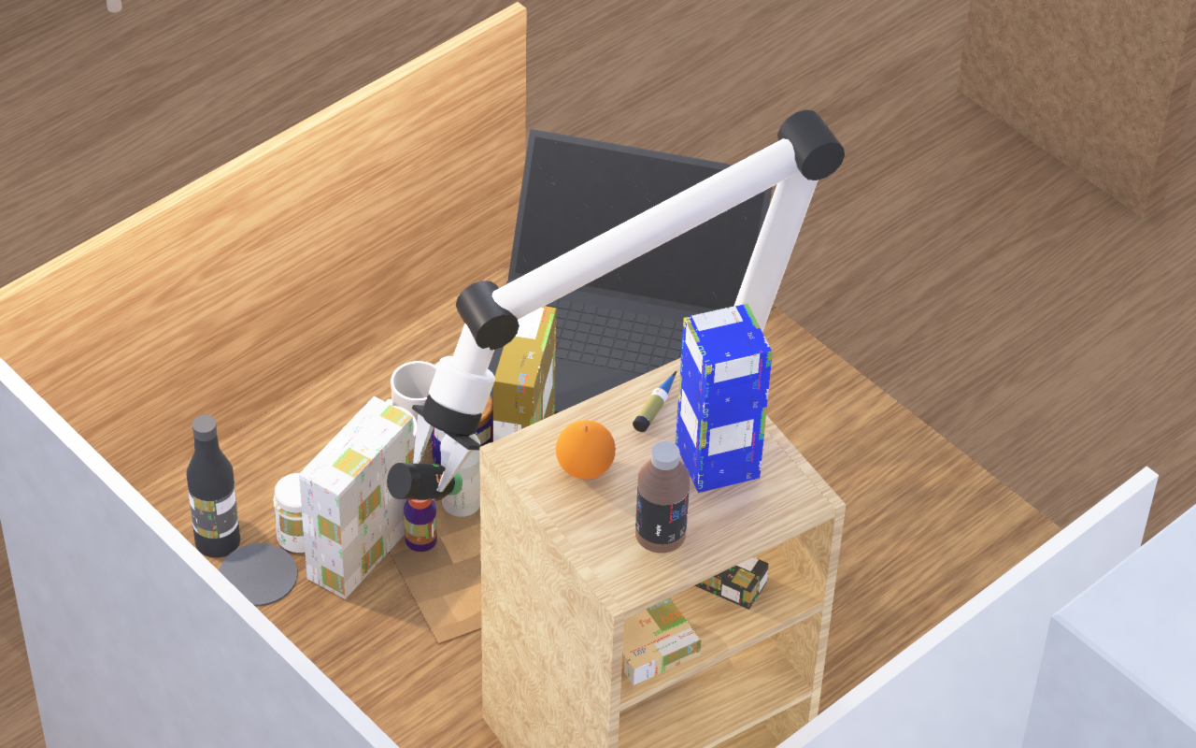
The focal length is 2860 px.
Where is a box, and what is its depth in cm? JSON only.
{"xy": [657, 641], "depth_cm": 321.0}
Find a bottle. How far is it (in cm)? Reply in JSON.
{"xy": [662, 500], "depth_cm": 305.6}
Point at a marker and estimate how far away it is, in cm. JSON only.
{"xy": [653, 405], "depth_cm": 324.5}
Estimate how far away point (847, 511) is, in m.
3.84
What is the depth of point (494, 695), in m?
3.52
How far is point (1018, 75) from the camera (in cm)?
526.0
